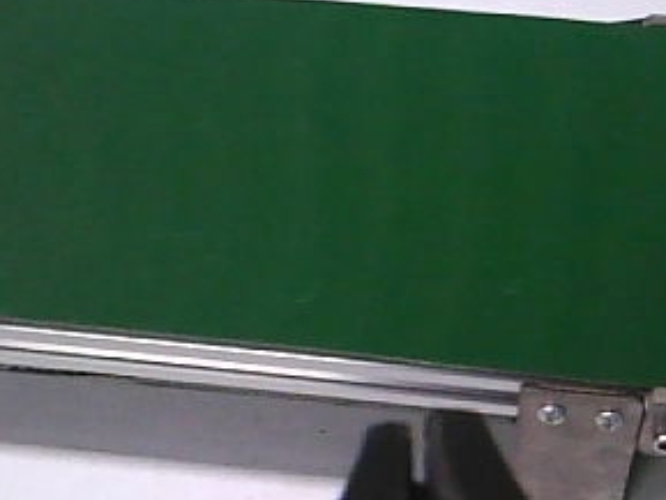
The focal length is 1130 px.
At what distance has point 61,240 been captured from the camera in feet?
1.116

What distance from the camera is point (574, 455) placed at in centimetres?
32.3

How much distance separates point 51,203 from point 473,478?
0.271m

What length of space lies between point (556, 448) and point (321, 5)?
0.576ft

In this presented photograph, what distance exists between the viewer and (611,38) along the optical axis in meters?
0.381

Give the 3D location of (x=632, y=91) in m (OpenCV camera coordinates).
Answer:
(0.099, -0.052, 0.366)

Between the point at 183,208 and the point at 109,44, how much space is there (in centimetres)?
8.0

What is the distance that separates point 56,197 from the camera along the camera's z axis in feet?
1.149

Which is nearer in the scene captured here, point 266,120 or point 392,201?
point 392,201

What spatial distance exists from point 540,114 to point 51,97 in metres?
0.159

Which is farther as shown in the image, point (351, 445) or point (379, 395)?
point (351, 445)

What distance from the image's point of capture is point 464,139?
14.04 inches

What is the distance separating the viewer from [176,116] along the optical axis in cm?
36.9

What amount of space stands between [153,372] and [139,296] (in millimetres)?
22

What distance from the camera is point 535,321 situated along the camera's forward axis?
0.313 m

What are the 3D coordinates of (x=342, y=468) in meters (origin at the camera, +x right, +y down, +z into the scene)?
(0.003, 0.070, 0.367)

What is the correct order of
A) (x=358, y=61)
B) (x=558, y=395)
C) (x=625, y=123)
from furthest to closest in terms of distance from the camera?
(x=358, y=61), (x=625, y=123), (x=558, y=395)

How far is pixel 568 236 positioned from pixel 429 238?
41 millimetres

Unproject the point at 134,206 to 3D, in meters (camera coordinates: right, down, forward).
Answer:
(-0.059, -0.013, 0.347)

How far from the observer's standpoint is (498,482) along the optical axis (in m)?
0.097

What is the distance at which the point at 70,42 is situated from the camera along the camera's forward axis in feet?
1.291

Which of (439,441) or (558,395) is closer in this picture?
(439,441)

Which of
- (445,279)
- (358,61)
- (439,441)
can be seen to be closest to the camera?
(439,441)
